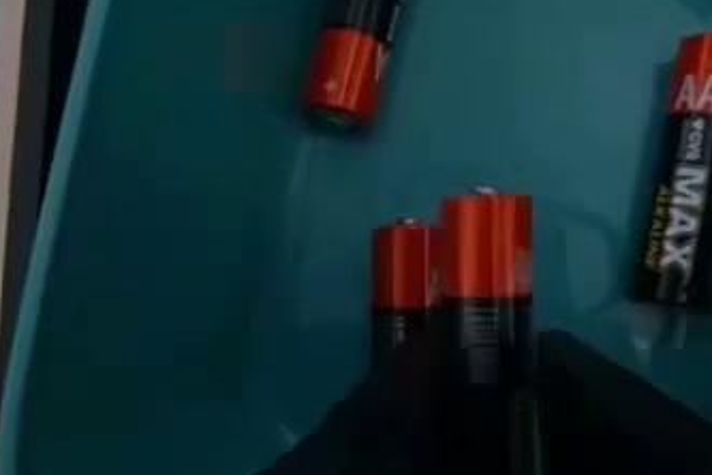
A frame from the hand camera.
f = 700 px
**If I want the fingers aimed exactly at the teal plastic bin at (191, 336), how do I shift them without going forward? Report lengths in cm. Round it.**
4 centimeters left and 1 centimeter up, roughly.

